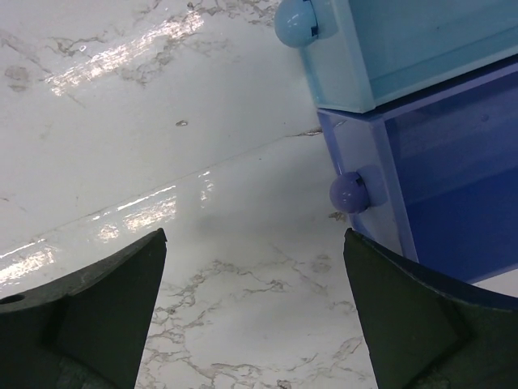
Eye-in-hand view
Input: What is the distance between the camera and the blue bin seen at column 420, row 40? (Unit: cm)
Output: 15.8
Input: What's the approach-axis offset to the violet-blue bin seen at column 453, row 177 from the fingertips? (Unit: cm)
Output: 4.1
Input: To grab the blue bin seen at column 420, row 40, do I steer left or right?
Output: right
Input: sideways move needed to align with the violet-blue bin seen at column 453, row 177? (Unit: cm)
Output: 11.4 to the right
